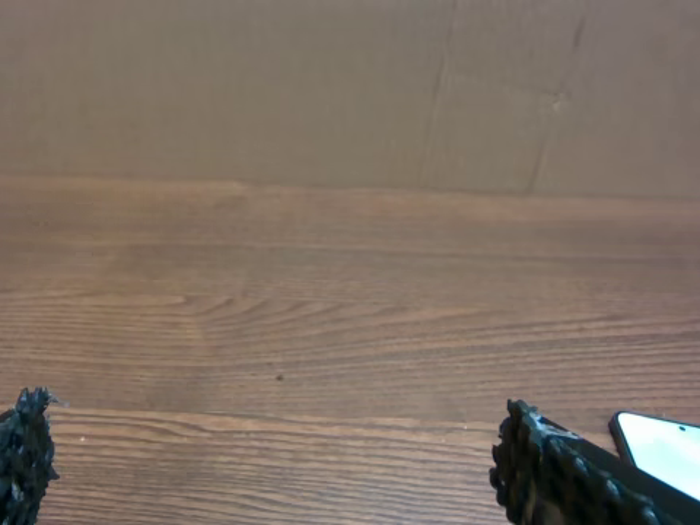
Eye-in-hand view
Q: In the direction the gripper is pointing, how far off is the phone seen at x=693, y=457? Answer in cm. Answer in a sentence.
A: For the fingertips to be even with the phone seen at x=693, y=457, the arm must advance 12.7 centimeters.
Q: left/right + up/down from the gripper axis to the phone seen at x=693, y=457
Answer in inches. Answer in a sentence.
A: In the end effector's frame, pointing the fingers straight at the phone seen at x=693, y=457 calls for a shift of 9.5 inches right and 5.9 inches down.
